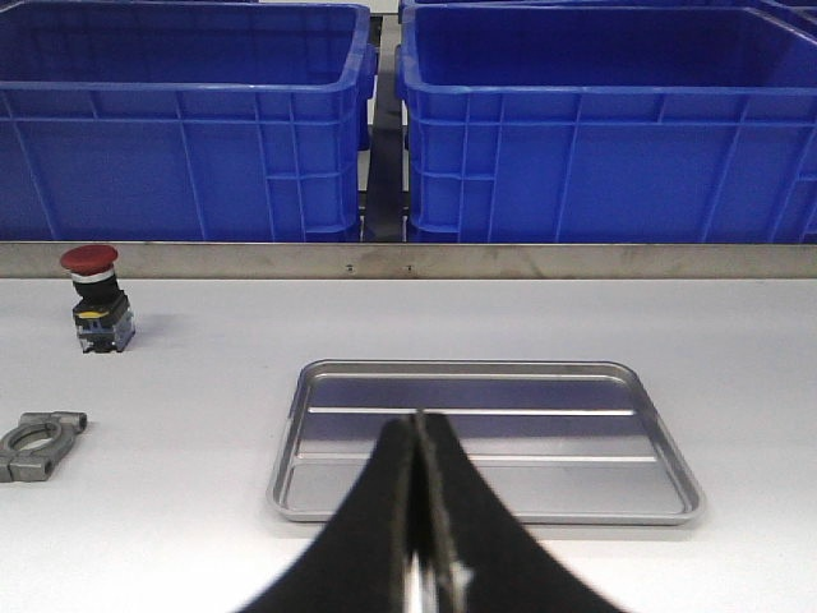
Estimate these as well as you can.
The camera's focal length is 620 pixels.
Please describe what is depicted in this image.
The image shows a pale work surface bearing a shallow metal tray, a grey ring-shaped part and a dark device with a red top, with large blue plastic crates behind it and a dark, blurred gripper in the foreground.
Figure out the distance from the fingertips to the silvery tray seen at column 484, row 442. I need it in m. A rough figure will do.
0.27 metres
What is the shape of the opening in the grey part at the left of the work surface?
The opening is round.
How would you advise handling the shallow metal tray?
It should be grasped securely by its raised rim and kept level while being lifted.
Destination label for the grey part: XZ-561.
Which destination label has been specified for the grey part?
Label XZ-561.
